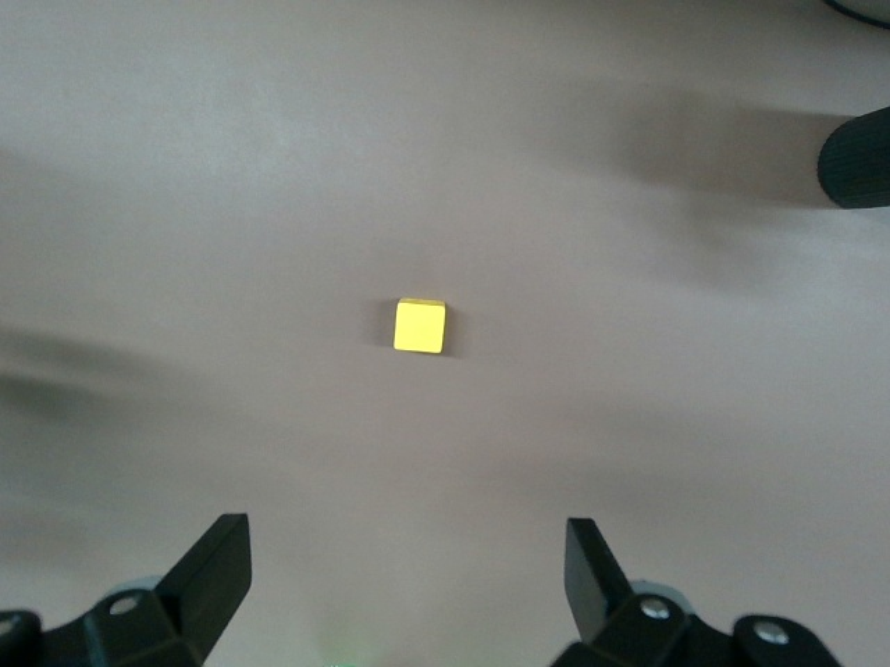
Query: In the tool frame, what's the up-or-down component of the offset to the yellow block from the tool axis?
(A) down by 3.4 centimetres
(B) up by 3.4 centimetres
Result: B
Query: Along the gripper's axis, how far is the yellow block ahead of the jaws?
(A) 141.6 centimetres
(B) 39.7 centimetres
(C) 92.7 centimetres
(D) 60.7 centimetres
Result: B
